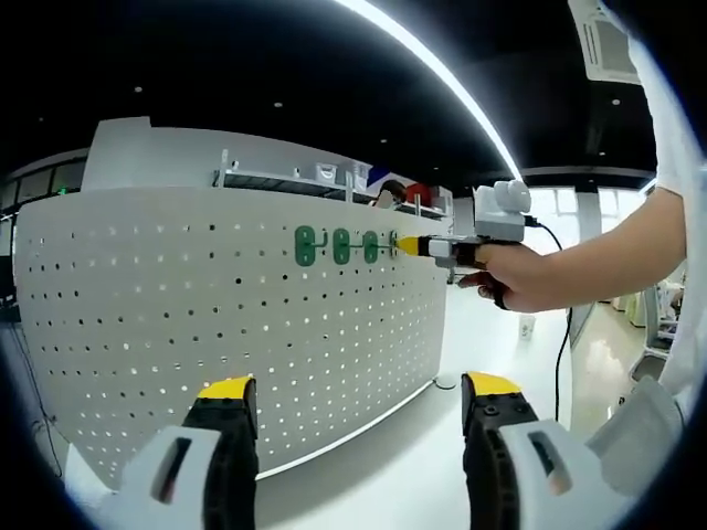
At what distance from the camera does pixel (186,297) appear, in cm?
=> The depth is 17.0cm.
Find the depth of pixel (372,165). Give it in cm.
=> 389.7cm.
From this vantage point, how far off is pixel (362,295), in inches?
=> Looks like 12.6in.
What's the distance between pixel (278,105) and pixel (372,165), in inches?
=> Looks like 86.5in.
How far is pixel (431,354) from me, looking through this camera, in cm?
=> 47.6cm, roughly.
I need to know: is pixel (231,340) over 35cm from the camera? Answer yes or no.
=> No.
